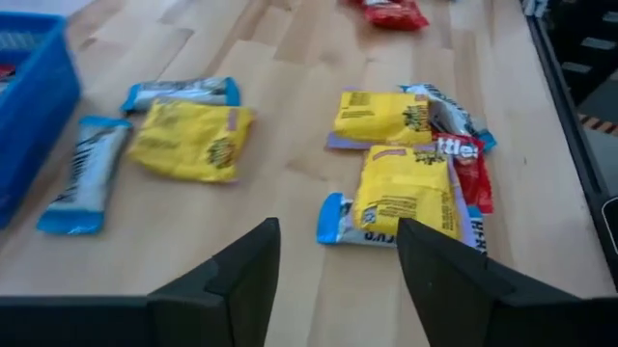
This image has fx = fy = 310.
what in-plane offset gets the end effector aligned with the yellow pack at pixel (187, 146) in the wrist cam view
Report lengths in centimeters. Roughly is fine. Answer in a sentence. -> Adjust 10 cm to the left and 0 cm up.
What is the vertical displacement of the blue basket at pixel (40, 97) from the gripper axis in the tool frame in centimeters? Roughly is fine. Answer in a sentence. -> The blue basket is 4 cm up.
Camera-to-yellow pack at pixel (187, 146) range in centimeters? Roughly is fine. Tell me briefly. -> Roughly 22 cm.
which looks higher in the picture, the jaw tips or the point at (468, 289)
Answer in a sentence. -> The jaw tips are higher in the picture.
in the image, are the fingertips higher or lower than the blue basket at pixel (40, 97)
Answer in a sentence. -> The fingertips are lower in the image.
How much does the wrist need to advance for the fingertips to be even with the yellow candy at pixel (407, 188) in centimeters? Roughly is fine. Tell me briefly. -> The yellow candy at pixel (407, 188): 8 cm.
